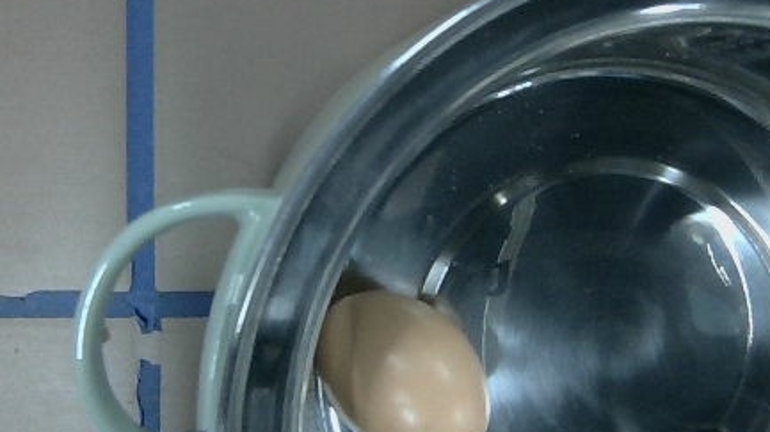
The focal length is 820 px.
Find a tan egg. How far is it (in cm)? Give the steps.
Position in the image: (399, 367)
Edges: (343, 415), (467, 338)
Apparent span = √((467 - 343)² + (415 - 338)²) = 146 px
Real span ≈ 4.4 cm
Distance from the camera = focal length · real span / apparent span = 820 · 4.4 / 146 = 24.7 cm
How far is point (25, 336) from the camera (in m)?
0.307
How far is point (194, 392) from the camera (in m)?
0.312
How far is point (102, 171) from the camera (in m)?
0.307
